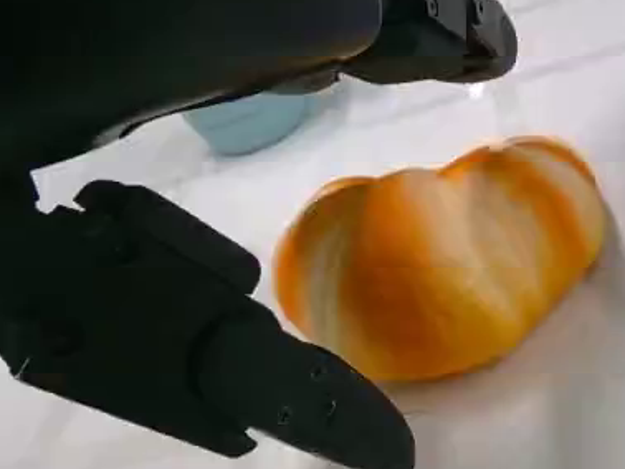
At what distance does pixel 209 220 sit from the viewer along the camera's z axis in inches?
12.64

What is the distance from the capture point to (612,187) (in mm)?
213

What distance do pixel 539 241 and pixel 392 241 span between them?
4.1 centimetres

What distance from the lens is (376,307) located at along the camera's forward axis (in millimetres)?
164

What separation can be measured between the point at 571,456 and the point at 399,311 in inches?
2.08

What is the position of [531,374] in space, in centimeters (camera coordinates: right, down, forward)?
(5.8, 3.8, 16.9)

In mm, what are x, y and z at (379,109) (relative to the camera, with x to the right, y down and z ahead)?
(35, -66, 340)

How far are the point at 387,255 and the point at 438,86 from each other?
19.8cm

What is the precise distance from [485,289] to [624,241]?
63 mm

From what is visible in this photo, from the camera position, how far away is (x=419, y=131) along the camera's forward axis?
0.304m

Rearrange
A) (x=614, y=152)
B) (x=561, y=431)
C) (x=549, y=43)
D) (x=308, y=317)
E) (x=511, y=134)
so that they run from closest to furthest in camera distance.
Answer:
(x=561, y=431) → (x=308, y=317) → (x=614, y=152) → (x=511, y=134) → (x=549, y=43)

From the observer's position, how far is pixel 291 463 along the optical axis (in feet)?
0.601

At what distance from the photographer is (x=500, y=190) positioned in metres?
0.167

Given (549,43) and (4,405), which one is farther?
(549,43)

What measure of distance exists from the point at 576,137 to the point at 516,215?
0.099m

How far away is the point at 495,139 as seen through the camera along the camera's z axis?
27.0 centimetres

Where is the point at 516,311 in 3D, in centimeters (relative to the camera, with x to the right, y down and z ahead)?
(5.2, 2.0, 16.3)

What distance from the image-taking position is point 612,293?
0.178 m

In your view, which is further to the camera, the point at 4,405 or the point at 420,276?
the point at 4,405

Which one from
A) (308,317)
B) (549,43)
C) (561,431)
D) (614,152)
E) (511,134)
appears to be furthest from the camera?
(549,43)

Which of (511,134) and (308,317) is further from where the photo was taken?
(511,134)

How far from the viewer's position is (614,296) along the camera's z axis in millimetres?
177

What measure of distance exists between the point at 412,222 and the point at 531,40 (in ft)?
0.717
